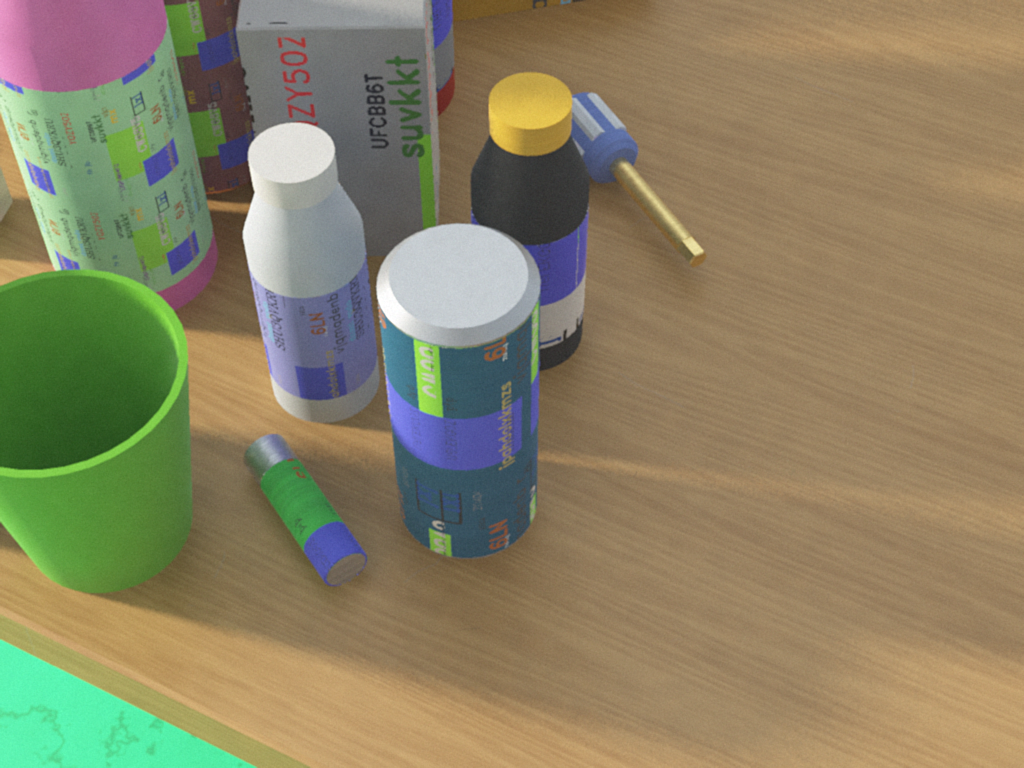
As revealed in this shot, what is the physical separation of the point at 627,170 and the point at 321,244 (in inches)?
7.37

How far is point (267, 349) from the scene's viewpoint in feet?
2.048

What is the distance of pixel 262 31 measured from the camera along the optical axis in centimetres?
60.0

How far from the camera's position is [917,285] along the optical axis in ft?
2.259

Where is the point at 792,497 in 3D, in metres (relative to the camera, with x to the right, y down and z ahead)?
(0.109, 0.044, 0.621)

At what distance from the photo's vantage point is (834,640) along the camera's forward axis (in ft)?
1.910

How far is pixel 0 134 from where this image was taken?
74.8 cm

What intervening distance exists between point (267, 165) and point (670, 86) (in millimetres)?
277

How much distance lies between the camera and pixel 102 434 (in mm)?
621

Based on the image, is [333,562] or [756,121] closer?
[333,562]

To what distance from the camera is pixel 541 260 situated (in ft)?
1.990

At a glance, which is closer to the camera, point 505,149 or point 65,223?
point 505,149

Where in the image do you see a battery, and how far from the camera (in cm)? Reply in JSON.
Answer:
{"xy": [305, 510], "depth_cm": 59.6}

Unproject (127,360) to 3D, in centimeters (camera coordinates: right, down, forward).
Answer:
(-14.2, -0.9, 59.1)

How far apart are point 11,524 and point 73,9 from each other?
181 millimetres

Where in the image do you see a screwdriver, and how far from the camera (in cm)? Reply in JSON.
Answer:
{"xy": [617, 164], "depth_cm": 71.0}

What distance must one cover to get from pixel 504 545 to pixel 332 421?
0.094 metres

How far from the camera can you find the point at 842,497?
62.1 centimetres

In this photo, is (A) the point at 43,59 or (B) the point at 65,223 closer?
(A) the point at 43,59
